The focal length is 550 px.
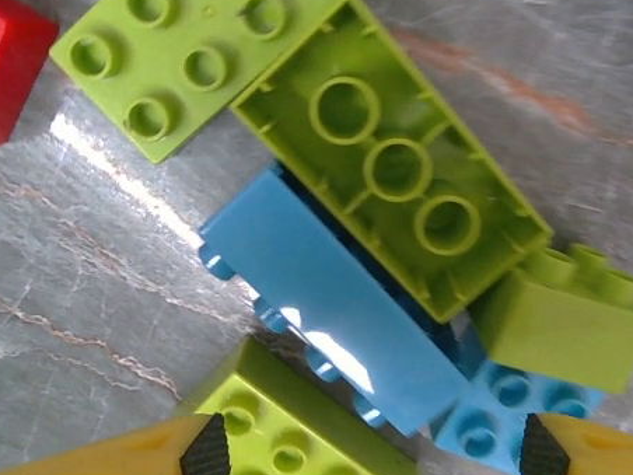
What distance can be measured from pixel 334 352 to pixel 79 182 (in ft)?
0.246

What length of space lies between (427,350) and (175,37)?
0.083 m

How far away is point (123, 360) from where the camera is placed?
15.2cm

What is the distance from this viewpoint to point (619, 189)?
0.130 meters

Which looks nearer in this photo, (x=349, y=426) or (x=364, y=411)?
(x=364, y=411)

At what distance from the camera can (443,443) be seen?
133 mm

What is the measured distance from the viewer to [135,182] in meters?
0.137

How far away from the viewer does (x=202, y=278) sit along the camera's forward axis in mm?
143

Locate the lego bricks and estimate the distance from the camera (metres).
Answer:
[325, 300], 0.110 metres

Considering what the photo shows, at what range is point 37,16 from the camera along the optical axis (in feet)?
0.400

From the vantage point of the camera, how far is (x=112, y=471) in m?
0.073

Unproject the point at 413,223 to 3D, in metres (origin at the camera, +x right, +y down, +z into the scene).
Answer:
(0.021, -0.003, 0.116)

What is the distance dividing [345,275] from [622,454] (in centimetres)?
5.7

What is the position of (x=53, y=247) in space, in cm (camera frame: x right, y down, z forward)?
(-6.5, 0.2, 14.3)

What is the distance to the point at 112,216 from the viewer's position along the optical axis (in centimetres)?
14.0

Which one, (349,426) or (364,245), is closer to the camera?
(364,245)

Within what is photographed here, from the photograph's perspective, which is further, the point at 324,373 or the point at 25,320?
the point at 25,320
